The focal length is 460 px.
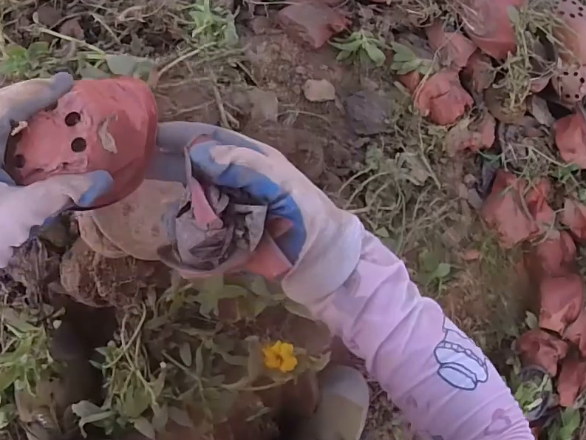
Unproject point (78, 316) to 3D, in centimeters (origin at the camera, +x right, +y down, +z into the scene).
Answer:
(-24.6, 10.9, 47.3)

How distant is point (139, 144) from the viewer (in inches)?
11.11

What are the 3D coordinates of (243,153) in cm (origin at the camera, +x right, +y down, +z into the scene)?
(-2.7, -3.8, 26.2)

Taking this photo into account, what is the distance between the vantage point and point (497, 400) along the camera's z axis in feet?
0.94

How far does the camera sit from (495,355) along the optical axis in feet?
2.09

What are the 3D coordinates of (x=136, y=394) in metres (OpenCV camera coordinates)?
(-0.132, 0.150, 0.352)

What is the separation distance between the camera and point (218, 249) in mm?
269

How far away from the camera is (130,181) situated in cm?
28.5

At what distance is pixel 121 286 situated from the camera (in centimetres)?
38.1

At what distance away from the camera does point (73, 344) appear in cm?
44.3

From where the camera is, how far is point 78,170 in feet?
0.80

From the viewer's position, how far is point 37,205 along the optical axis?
0.23 m
